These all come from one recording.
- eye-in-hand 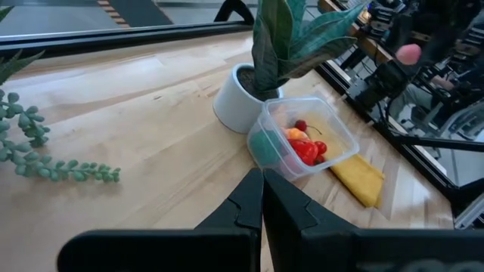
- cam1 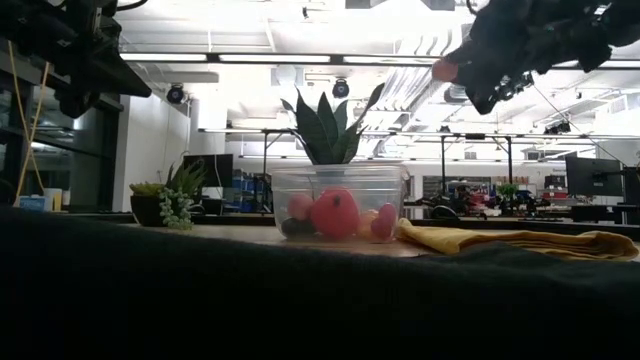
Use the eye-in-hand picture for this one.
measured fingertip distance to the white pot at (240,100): 27 cm
